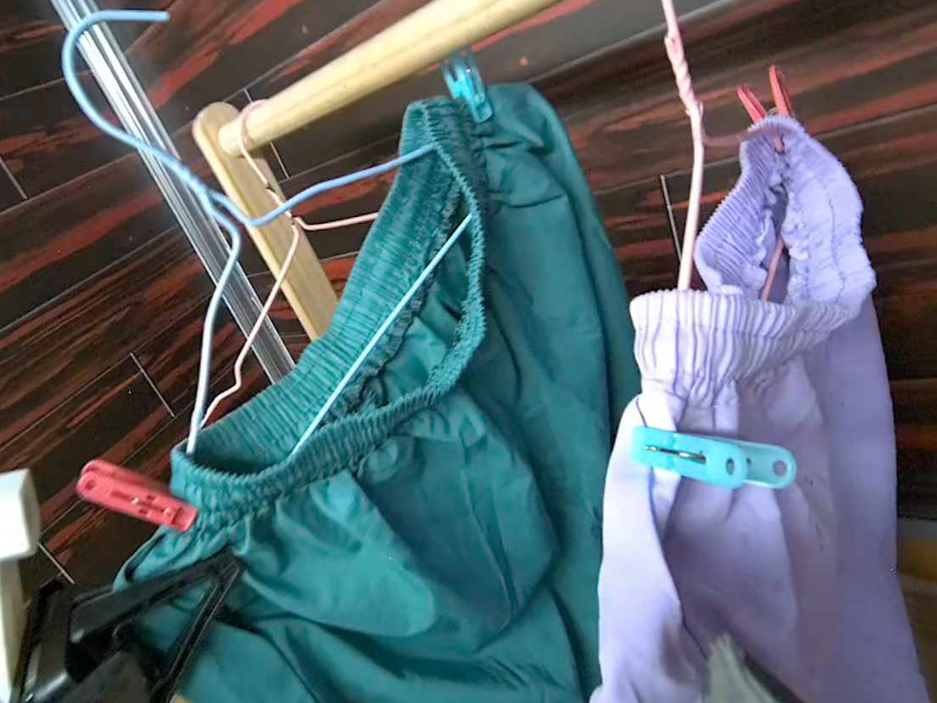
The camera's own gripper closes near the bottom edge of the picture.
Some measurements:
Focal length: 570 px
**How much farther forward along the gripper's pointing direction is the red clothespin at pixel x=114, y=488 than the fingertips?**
approx. 15.9 centimetres

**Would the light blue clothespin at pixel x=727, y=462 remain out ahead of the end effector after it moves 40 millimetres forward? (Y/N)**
Y

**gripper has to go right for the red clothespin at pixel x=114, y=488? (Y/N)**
N

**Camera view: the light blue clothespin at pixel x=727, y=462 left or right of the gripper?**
right

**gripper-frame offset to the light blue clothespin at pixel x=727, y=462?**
right by 9.8 centimetres, then down by 2.1 centimetres, then forward by 8.4 centimetres

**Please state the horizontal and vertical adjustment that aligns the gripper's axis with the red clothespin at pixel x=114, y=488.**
left by 14.7 centimetres, then down by 9.2 centimetres

